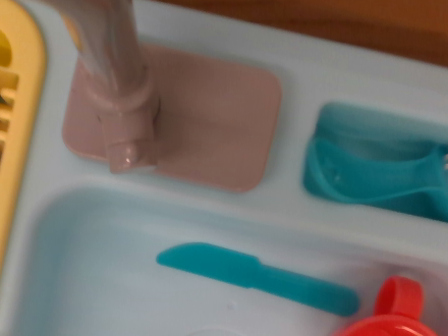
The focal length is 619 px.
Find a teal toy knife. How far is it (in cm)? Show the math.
Position in the image: (257, 275)
Edges: (168, 249), (358, 303)
Apparent span = sqrt((358 - 168)^2 + (303 - 249)^2) = 198 px
Actual span ≈ 10.2 cm
Depth = focal length * actual span / apparent span = 619 * 10.2 / 198 = 31.9 cm
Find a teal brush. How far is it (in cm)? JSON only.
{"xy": [395, 170], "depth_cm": 27.9}
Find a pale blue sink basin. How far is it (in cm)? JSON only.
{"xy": [89, 323], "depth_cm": 32.9}
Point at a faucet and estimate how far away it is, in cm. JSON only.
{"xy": [115, 79], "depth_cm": 19.2}
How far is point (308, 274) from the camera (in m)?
0.324
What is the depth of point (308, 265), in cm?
32.3
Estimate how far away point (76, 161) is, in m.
0.265
